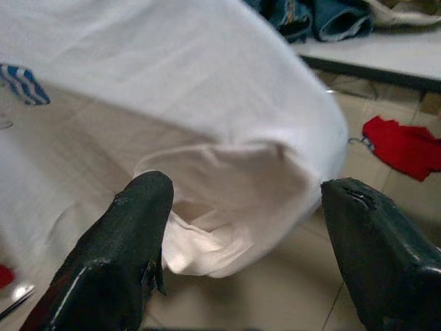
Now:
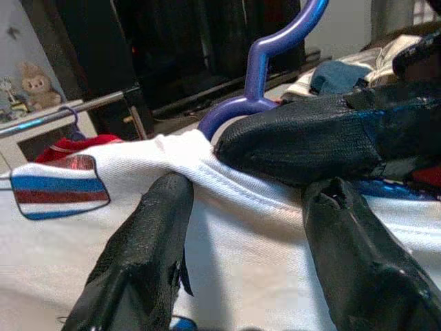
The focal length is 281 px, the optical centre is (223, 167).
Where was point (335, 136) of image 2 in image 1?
moved
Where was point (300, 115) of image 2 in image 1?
moved
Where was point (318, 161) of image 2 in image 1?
moved
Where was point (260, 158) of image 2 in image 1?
moved
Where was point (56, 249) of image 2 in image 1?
out of view
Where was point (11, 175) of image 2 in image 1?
out of view
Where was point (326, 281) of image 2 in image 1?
on the gripper
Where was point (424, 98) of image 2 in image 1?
out of view
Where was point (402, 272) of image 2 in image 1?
on the gripper
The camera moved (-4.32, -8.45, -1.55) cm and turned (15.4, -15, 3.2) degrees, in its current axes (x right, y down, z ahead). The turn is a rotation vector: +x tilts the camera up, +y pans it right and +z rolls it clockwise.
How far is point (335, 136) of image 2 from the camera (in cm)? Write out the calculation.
Match in image 1: it moved, so can't triangulate
Depth ≈ 9.2 cm
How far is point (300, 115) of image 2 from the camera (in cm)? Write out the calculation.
Match in image 1: it moved, so can't triangulate
Depth ≈ 9.5 cm
